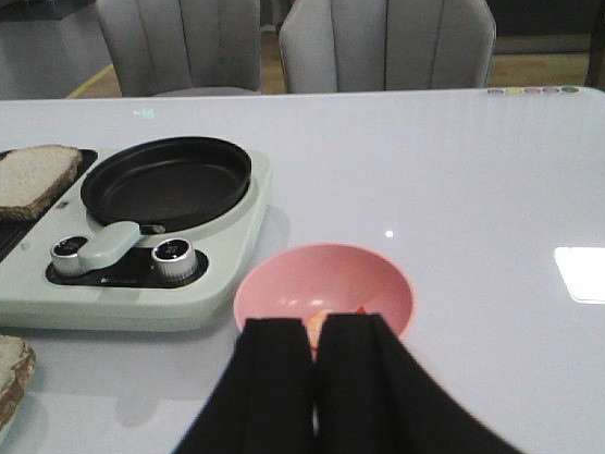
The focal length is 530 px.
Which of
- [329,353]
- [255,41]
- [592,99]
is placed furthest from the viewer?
[255,41]

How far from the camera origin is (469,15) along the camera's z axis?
113.1cm

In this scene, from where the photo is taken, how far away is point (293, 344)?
0.10 m

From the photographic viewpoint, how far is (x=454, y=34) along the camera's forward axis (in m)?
1.17

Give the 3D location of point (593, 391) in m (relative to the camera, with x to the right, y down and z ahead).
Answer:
(0.205, 0.115, 0.384)

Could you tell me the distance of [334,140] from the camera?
736 mm

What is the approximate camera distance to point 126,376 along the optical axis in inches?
16.70

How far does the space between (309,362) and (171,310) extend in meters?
0.32

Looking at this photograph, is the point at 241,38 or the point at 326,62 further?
the point at 241,38

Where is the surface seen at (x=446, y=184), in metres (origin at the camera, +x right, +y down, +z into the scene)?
(0.169, -0.050, 0.626)

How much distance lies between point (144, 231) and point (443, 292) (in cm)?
26.8

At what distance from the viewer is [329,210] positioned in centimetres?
59.5

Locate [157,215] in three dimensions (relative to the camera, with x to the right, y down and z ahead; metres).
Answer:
(-0.136, -0.011, 0.500)

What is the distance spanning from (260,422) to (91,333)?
422 mm

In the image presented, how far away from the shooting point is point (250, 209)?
49.7 centimetres

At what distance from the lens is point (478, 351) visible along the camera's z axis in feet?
1.38

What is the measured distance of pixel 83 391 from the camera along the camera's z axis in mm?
415

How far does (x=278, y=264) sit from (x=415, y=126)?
0.41m

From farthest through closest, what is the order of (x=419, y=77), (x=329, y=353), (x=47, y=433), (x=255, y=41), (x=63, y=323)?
1. (x=255, y=41)
2. (x=419, y=77)
3. (x=63, y=323)
4. (x=47, y=433)
5. (x=329, y=353)

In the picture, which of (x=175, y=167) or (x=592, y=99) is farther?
(x=592, y=99)

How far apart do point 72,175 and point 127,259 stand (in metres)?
0.17

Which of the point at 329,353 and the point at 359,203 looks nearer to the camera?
the point at 329,353
